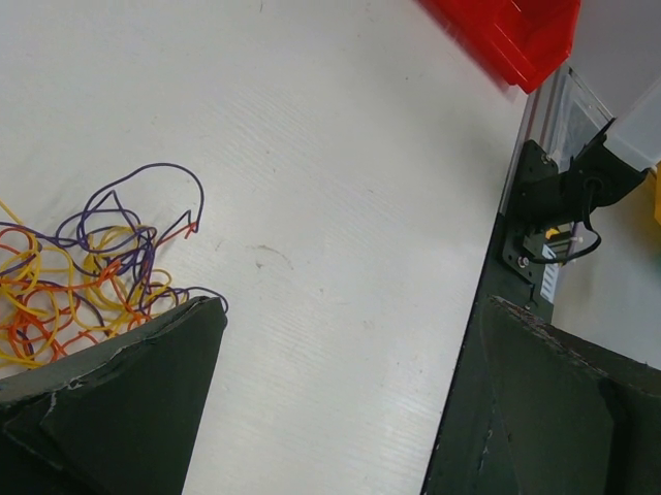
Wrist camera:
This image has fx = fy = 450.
In this image, which is closer: the spot at pixel (425, 169) or the spot at pixel (104, 133)?
Answer: the spot at pixel (104, 133)
What's the distance from my viewpoint to the spot at pixel (95, 349) (metres)?
Answer: ~0.099 m
Can you tell how far the spot at pixel (13, 398) is from the camera (metres)?
Answer: ~0.066 m
Which is closer to the camera if you compare the spot at pixel (417, 121) and the spot at pixel (567, 438)?
Answer: the spot at pixel (567, 438)
